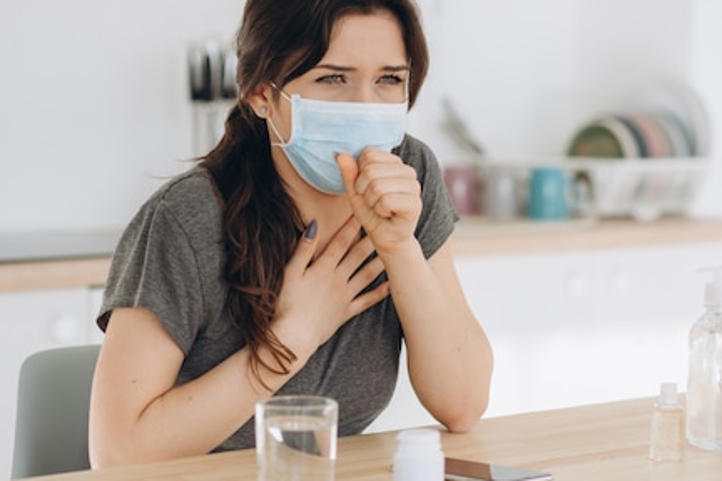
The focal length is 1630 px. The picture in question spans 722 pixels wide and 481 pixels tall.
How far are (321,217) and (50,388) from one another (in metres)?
0.40

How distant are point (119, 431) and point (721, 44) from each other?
2683mm

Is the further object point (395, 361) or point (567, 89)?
point (567, 89)

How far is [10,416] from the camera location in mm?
2883

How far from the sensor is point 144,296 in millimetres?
1860

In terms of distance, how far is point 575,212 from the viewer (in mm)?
3919

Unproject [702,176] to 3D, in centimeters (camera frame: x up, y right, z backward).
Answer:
(16, 85, -406)

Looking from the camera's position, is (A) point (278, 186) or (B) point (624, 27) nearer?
(A) point (278, 186)

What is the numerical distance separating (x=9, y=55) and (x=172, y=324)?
5.82ft

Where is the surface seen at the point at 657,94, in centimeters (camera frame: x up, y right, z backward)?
(37, 76, -414)

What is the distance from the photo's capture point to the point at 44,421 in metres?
2.03

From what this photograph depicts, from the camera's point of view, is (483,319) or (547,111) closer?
(483,319)

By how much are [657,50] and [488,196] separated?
594 millimetres

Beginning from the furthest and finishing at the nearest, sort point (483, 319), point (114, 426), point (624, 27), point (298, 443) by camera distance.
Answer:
point (624, 27) → point (483, 319) → point (114, 426) → point (298, 443)

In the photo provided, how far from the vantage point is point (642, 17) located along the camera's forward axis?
418 centimetres

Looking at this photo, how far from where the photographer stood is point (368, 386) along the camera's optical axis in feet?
6.72

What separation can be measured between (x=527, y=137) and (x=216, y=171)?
2370mm

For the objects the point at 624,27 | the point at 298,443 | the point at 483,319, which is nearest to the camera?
the point at 298,443

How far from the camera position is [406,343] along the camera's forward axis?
80.0 inches

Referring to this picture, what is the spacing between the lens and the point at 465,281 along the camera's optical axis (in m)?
3.45

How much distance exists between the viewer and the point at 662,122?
13.3ft

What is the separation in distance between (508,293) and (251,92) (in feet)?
5.26

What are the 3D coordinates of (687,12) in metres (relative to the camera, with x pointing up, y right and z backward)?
(0.57, 0.82, -4.05)
